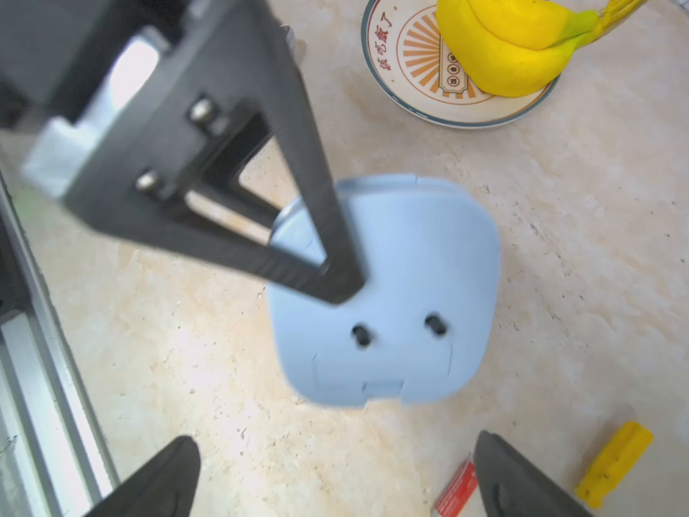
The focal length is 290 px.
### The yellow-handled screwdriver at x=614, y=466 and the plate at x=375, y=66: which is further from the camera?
The plate

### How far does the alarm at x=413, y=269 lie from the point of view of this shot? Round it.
Approx. 10 centimetres

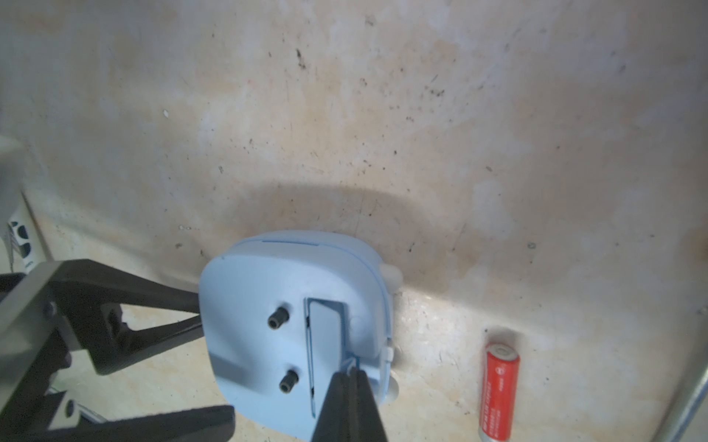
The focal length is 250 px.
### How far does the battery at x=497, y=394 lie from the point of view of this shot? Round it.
Approx. 11 centimetres

